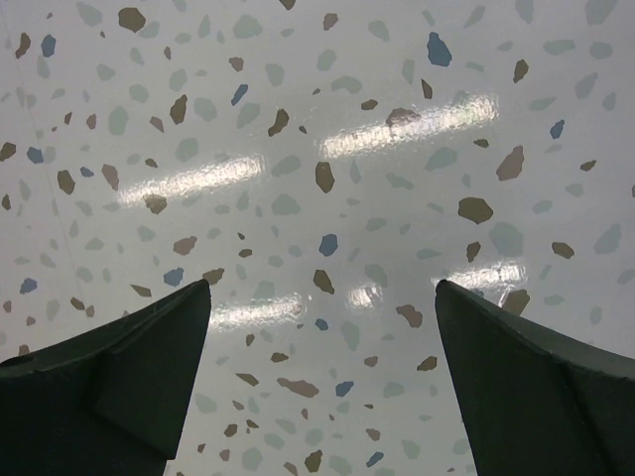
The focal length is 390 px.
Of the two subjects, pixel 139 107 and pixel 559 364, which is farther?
pixel 139 107

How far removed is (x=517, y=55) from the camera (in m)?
0.227

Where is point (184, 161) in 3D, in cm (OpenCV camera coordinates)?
(-10.0, -5.9, 27.6)

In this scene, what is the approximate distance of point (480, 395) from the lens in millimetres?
107

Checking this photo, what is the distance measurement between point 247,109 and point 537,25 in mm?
183

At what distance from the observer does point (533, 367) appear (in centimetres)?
8.0

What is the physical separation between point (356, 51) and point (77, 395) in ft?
0.778

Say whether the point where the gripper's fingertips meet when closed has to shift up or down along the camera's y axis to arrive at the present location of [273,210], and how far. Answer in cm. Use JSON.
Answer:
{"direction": "up", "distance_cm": 4.1}

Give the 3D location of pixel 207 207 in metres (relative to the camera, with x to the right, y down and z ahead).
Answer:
(-0.084, -0.026, 0.278)

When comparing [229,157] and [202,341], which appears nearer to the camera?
[202,341]

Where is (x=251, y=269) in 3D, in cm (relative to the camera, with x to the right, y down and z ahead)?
(-5.3, 1.8, 27.8)

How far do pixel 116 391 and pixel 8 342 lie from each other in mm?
341

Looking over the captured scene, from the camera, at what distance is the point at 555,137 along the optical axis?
22.9cm

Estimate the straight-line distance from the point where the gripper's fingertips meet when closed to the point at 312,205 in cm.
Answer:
12.2

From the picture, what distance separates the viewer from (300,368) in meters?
0.282

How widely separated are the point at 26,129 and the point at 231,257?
191 mm

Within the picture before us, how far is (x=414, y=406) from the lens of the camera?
270 mm

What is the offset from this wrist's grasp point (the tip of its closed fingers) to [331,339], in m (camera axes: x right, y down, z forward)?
(0.006, 0.049, 0.125)

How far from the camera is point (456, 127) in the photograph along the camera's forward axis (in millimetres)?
239

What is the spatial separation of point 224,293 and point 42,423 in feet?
0.739

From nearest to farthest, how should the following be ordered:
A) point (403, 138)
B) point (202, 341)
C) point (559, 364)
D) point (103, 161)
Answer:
1. point (559, 364)
2. point (202, 341)
3. point (403, 138)
4. point (103, 161)

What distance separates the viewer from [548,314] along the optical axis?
0.802 ft

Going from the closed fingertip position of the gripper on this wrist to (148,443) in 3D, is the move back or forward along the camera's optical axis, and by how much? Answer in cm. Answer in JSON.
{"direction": "back", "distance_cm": 5.2}

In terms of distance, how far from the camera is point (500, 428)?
95mm

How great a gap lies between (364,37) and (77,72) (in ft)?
0.687

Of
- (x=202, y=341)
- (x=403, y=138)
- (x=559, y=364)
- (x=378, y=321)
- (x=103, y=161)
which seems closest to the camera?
(x=559, y=364)

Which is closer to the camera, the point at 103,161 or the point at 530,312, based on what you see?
the point at 530,312
